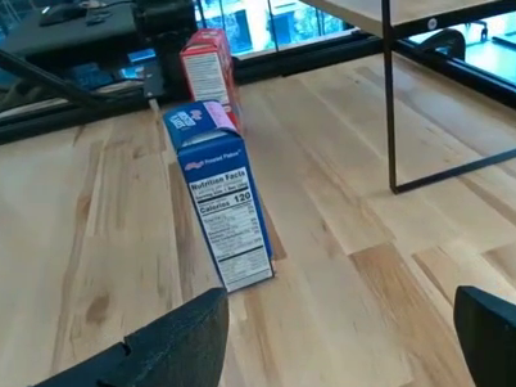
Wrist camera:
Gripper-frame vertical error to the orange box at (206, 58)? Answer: 2.8 in up
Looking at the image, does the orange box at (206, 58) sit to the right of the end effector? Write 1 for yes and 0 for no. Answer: 0
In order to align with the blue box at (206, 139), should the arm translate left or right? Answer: left
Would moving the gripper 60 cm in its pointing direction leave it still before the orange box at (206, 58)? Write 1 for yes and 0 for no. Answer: 0
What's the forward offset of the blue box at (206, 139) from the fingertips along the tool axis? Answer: ~6.1 in
